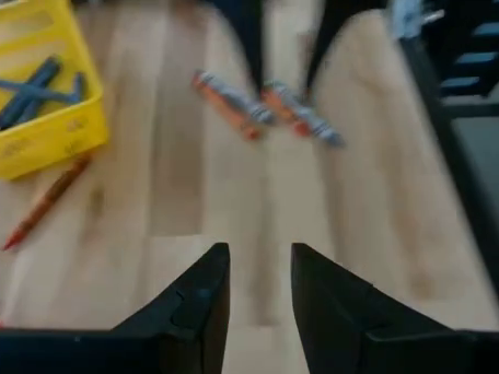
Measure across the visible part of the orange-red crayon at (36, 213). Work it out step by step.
Actual span ≈ 9.3 cm
Endpoints: (5, 250), (88, 154)
Span in pixels = √((88 − 5)² + (250 − 154)²) = 127 px
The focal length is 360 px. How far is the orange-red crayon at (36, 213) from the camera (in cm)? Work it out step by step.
Depth = focal length × actual span / span in pixels = 360 × 9.3 / 127 = 26.4 cm
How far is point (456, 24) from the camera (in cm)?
44.0
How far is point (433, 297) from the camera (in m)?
0.223
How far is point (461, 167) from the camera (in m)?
0.270
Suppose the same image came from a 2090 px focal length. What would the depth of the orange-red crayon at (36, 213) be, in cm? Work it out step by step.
Depth = focal length × actual span / span in pixels = 2090 × 9.3 / 127 = 153.0 cm
